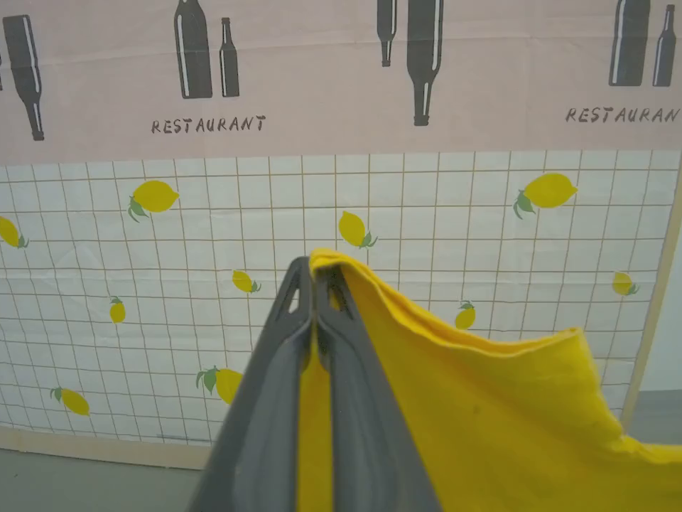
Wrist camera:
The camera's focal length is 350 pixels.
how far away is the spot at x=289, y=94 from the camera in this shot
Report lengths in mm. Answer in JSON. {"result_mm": 476}
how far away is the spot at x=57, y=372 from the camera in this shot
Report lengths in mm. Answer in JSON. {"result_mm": 603}
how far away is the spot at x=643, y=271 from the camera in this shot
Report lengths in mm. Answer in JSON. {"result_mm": 558}
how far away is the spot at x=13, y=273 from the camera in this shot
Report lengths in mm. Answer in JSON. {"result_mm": 541}
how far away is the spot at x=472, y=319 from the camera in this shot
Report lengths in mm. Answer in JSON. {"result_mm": 577}
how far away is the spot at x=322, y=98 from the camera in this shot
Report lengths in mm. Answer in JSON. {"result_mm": 479}
